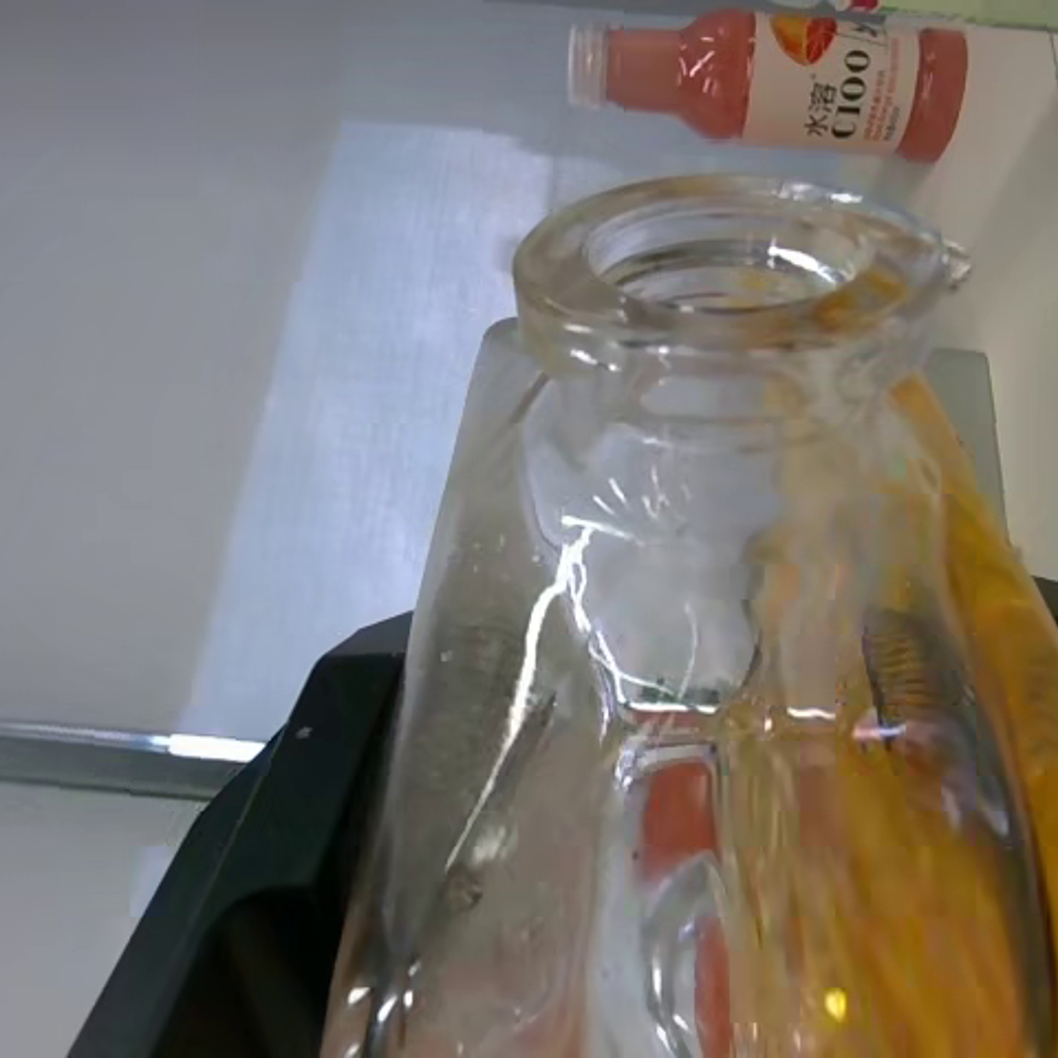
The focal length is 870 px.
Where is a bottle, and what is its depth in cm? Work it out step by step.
Location: (759, 78)
Edge pixels: (569, 61), (962, 98)
Size in pixels = sqrt((962 - 569)**2 + (98 - 61)**2) = 395 px
True size ~ 19.8 cm
Distance = focal length * true size / size in pixels = 870 * 19.8 / 395 = 43.6 cm
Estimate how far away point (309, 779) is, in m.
0.064
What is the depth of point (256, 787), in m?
0.064
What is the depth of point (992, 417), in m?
0.348
